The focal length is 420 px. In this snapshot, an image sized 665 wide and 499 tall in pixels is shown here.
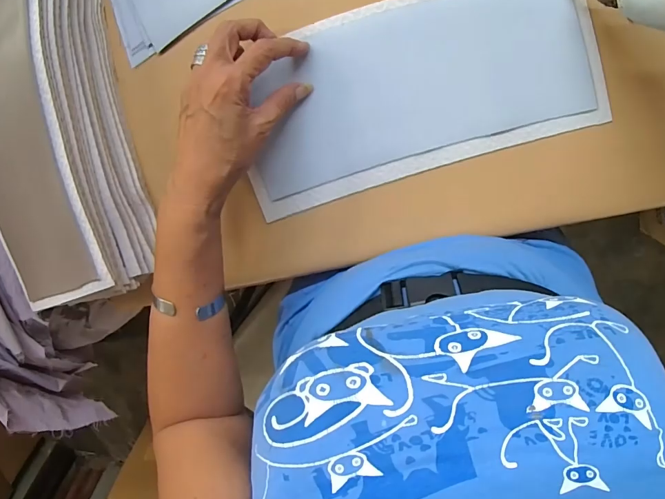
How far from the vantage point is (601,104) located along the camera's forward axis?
0.859ft

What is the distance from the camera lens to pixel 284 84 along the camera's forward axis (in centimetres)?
28.6

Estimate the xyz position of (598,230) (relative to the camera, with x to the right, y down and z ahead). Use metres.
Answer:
(0.762, -0.058, 1.049)

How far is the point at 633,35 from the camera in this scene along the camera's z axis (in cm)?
23.1

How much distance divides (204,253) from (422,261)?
5.84 inches

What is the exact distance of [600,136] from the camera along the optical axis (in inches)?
10.70

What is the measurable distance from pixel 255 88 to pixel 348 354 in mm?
195

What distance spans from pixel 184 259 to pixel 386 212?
6.05 inches

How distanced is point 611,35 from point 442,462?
31.3 cm

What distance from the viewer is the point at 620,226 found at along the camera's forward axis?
1.008m

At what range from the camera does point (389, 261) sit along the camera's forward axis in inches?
11.92

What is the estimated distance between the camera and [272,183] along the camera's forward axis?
12.73 inches

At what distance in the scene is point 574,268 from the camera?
30.8 centimetres

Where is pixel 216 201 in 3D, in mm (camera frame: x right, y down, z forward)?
(-75, -30, 262)

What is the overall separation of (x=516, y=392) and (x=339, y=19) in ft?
0.862

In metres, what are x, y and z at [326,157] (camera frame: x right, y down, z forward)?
(-0.006, -0.068, 0.309)

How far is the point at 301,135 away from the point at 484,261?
162 millimetres

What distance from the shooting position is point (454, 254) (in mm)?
285
